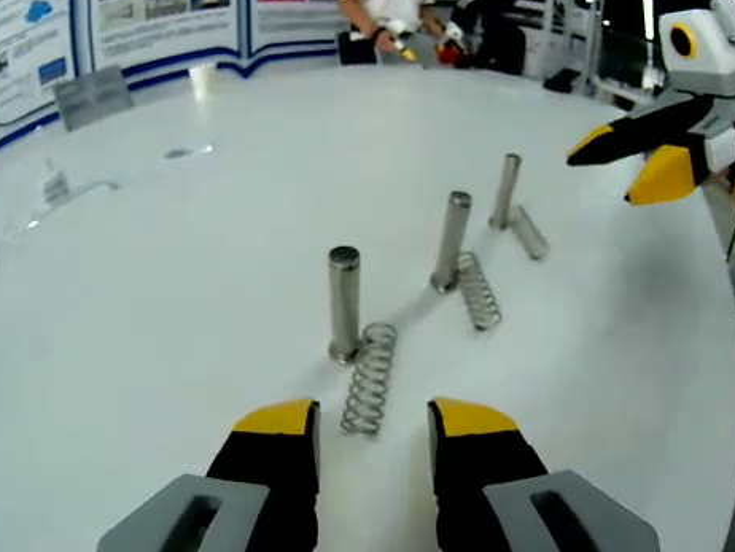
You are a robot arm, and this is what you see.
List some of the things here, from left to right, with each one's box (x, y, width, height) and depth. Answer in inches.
1. metal pin: [328, 247, 32, 116], 4.7 in
2. metal spring: [340, 323, 58, 113], 5.1 in
3. metal pin: [430, 191, 41, 102], 7.4 in
4. metal spring: [458, 251, 45, 80], 7.0 in
5. metal pin: [488, 153, 32, 78], 9.6 in
6. metal pin: [511, 205, 38, 56], 8.6 in
7. white storage box: [523, 27, 47, 53], 72.8 in
8. white storage box: [570, 6, 23, 31], 90.8 in

